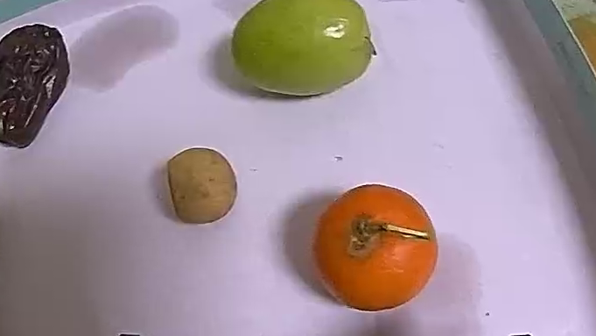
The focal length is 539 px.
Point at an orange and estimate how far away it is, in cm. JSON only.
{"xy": [376, 246], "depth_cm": 14.0}
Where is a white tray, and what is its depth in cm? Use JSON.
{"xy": [499, 20], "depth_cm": 20.7}
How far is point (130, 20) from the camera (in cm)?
23.7
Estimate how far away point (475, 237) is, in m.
0.169
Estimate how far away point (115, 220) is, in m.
0.188
